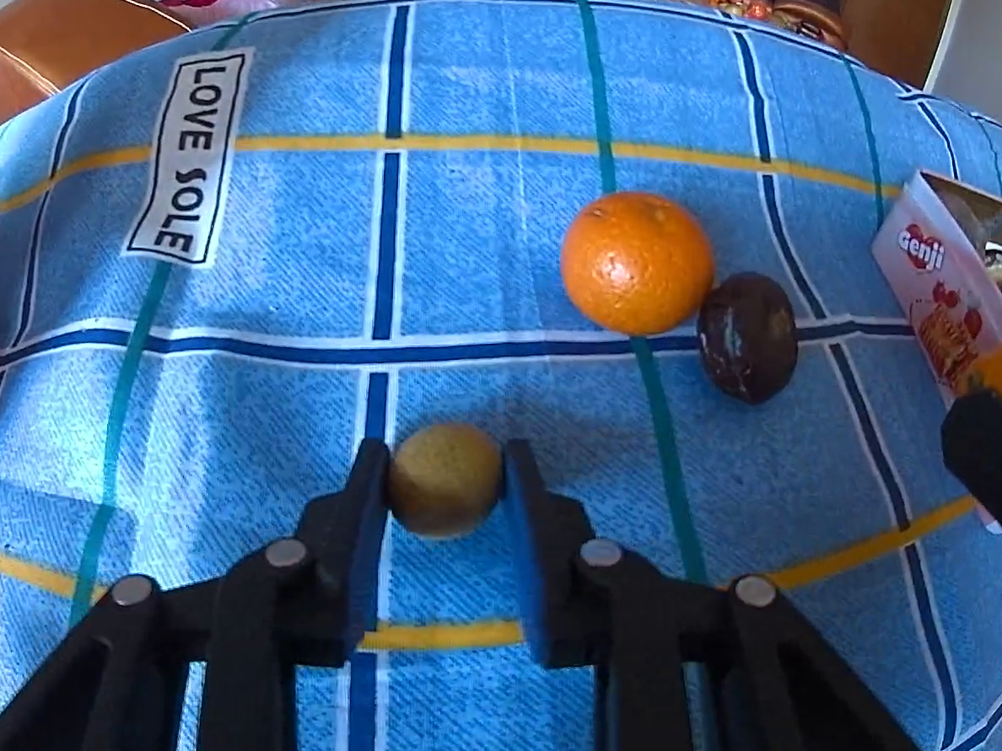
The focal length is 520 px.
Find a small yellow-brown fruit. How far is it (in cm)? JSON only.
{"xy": [445, 480], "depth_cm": 10.4}
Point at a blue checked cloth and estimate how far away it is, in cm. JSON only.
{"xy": [289, 256], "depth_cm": 16.4}
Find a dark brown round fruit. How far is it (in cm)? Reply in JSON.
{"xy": [747, 338], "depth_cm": 12.2}
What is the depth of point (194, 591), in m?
0.070
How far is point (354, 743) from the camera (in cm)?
8.2
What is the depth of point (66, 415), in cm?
12.7
